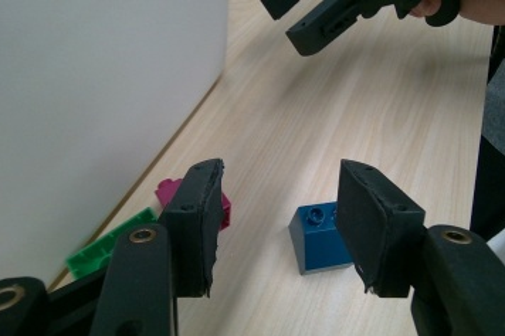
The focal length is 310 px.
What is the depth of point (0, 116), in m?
0.089
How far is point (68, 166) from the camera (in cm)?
12.7
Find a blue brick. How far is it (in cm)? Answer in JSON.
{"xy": [317, 237], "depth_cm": 16.5}
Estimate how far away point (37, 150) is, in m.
0.108
